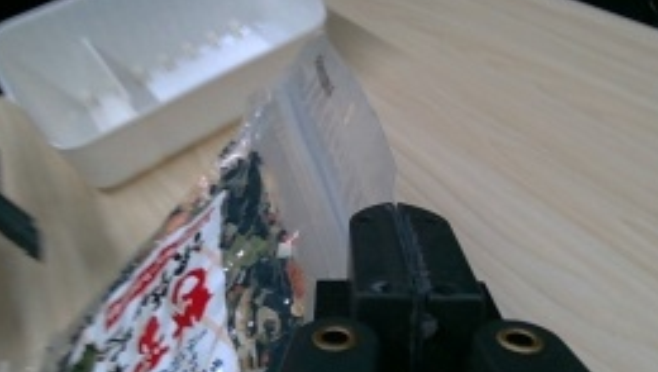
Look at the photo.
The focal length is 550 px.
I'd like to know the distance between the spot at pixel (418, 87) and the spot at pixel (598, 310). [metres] Roughly 0.213 metres.
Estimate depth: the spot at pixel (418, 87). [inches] Roughly 16.4 inches.
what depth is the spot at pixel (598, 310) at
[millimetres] Roughly 264 millimetres.
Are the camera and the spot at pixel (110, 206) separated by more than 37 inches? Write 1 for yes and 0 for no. 0
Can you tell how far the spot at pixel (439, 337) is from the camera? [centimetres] Roughly 7.8 centimetres.
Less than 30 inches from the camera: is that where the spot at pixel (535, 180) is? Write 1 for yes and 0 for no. 1
